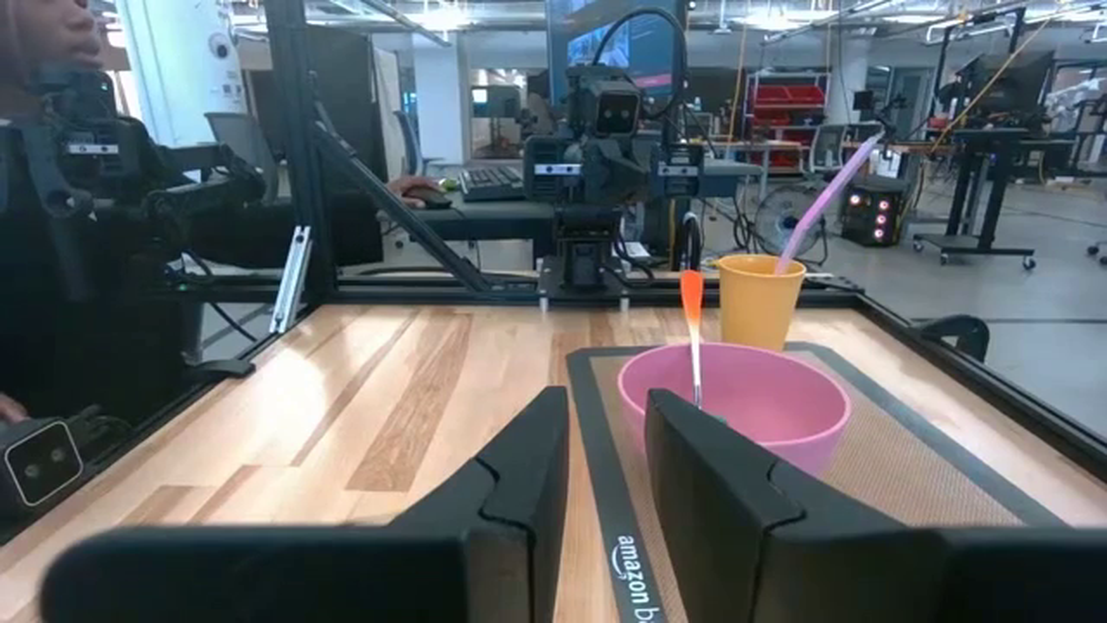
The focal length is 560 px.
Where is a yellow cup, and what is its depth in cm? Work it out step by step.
Location: (758, 295)
Edges: (720, 294), (795, 307)
Apparent span = sqrt((795 - 720)**2 + (307 - 294)**2) = 76 px
Real span ~ 7.0 cm
Depth = focal length * real span / apparent span = 560 * 7.0 / 76 = 51.6 cm
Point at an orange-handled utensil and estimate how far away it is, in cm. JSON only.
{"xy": [689, 277], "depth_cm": 47.6}
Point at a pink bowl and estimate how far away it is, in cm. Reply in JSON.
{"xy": [779, 400], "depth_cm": 42.0}
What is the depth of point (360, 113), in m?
3.393
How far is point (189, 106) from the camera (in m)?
3.378
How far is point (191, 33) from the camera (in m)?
3.322
